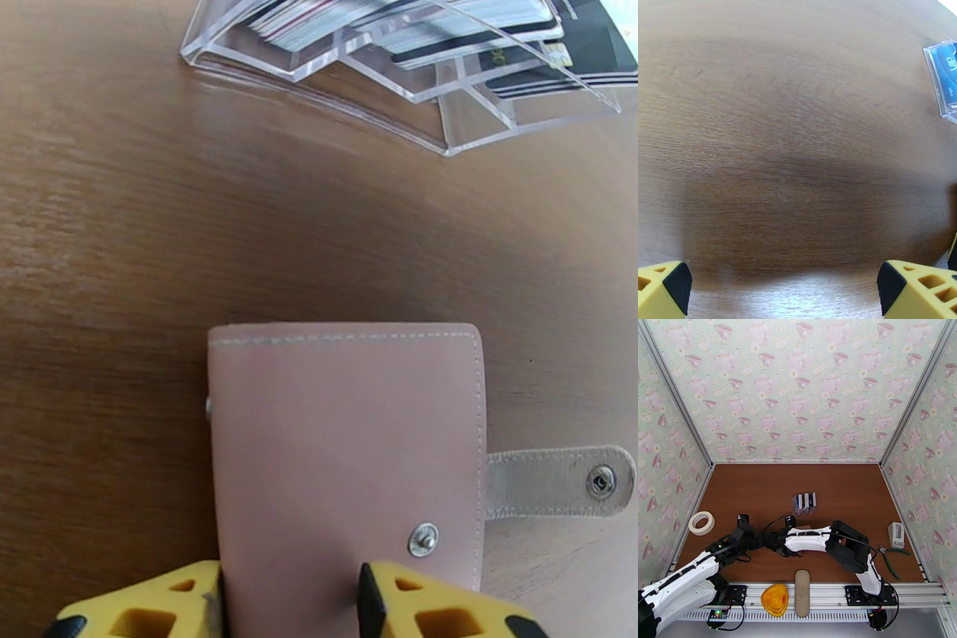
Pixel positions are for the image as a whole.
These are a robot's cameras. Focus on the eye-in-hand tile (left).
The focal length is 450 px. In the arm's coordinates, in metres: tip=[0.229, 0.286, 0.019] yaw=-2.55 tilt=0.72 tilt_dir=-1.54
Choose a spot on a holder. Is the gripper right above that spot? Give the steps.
Holder: pixel (348, 442)
Going straight down, the gripper lands at: (320, 567)
Gap right in the picture ≈ 0.003 m
Gap up in the picture ≈ 0.029 m
Picture right, in the arm's axes = (cos(yaw), sin(yaw)) = (cos(-2.55), sin(-2.55)) = (-0.830, -0.558)
Picture up, in the arm's axes = (-sin(yaw), cos(yaw)) = (0.558, -0.830)
Move = gap right × picture right + gap up × picture up = 0.003 × (-0.830, -0.558) + 0.029 × (0.558, -0.830) = (0.014, -0.026) m
Goal = tip + move = (0.229, 0.286) + (0.014, -0.026) = (0.243, 0.260) m
Length of the move = √(0.014² + (-0.026)²) = 0.030 m
Lined up (within 0.02 m)? 0.030 ≥ 0.02, so no
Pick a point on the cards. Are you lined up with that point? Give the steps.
Cards: pixel (485, 31)
Going straight down, the gripper lands at: (320, 567)
Gap right in the picture ≈ 0.032 m
Gap up in the picture ≈ 0.130 m
Picture right, in the arm's axes = (cos(yaw), sin(yaw)) = (cos(-2.55), sin(-2.55)) = (-0.830, -0.558)
Picture up, in the arm's axes = (-sin(yaw), cos(yaw)) = (0.558, -0.830)
Move = gap right × picture right + gap up × picture up = 0.032 × (-0.830, -0.558) + 0.130 × (0.558, -0.830) = (0.046, -0.126) m
Goal = tip + move = (0.229, 0.286) + (0.046, -0.126) = (0.275, 0.160) m
Length of the move = √(0.046² + (-0.126)²) = 0.134 m
Lined up (within 0.02 m)? 0.134 ≥ 0.02, so no
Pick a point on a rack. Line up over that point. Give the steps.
Rack: pixel (391, 111)
Going straight down, the gripper lands at: (320, 567)
Gap right in the picture ≈ 0.035 m
Gap up in the picture ≈ 0.132 m
Picture right, in the arm's axes = (cos(yaw), sin(yaw)) = (cos(-2.55), sin(-2.55)) = (-0.830, -0.558)
Picture up, in the arm's axes = (-sin(yaw), cos(yaw)) = (0.558, -0.830)
Move = gap right × picture right + gap up × picture up = 0.035 × (-0.830, -0.558) + 0.132 × (0.558, -0.830) = (0.045, -0.129) m
Goal = tip + move = (0.229, 0.286) + (0.045, -0.129) = (0.274, 0.157) m
Length of the move = √(0.045² + (-0.129)²) = 0.137 m
Already lined up (within 0.02 m)? 0.137 ≥ 0.02, so no
